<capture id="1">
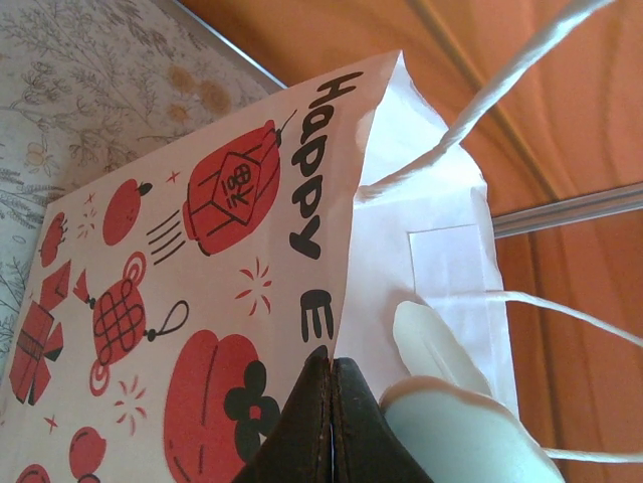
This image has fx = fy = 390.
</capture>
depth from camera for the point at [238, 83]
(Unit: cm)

45.0cm

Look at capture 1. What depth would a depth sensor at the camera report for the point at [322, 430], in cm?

6.1cm

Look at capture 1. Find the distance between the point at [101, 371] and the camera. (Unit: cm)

17.4cm

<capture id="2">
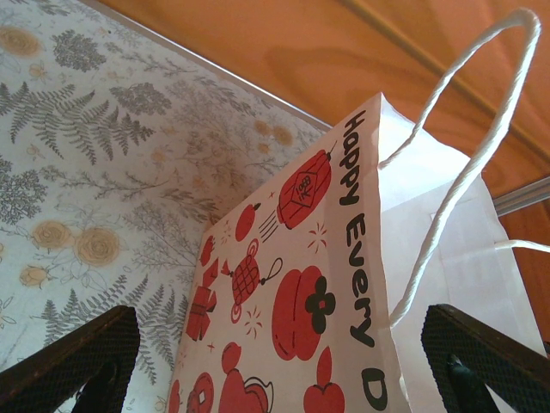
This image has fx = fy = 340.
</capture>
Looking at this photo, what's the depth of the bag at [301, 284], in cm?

19.7cm

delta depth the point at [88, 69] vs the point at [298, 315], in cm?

21.5cm

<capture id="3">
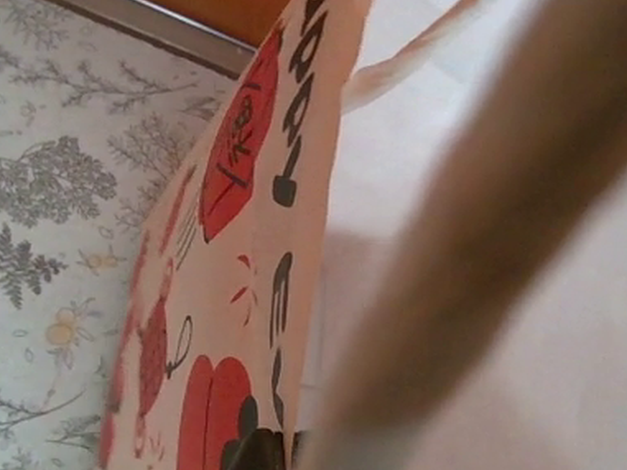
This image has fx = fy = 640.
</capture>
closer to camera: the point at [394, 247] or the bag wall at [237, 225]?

the bag wall at [237, 225]

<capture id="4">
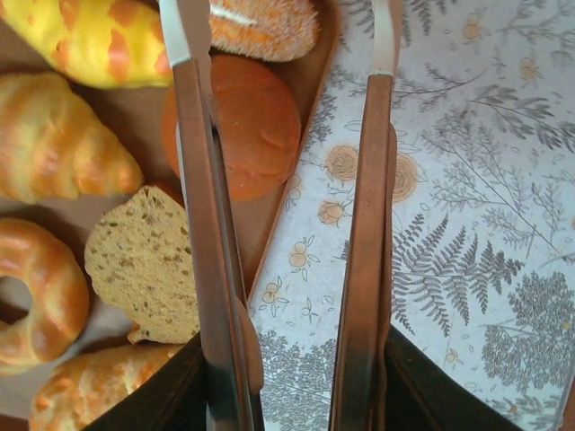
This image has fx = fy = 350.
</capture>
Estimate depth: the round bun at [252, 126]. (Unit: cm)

20.8cm

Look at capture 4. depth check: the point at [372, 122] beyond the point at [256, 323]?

no

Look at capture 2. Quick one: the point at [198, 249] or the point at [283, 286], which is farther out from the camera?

the point at [198, 249]

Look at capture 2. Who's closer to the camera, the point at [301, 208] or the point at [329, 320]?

the point at [329, 320]

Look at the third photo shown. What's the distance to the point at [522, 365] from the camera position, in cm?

20.8cm

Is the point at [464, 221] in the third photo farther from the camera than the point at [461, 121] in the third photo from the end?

no

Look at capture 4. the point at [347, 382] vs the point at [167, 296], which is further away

the point at [167, 296]

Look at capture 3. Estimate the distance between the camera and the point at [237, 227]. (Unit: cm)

10.4cm

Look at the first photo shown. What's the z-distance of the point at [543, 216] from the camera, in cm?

77.7cm

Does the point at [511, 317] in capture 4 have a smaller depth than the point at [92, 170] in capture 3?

yes

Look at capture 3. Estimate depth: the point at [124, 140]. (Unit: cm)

37.3cm

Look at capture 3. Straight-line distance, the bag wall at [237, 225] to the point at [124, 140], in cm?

29.3cm

